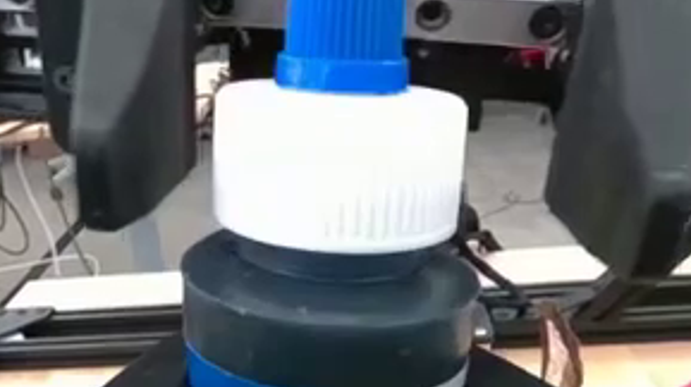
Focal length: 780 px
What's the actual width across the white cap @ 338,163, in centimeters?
1.6cm
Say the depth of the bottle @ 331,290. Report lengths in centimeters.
8.2cm
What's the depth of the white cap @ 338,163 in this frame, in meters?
0.077m
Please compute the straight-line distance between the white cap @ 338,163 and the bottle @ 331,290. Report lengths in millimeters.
14mm
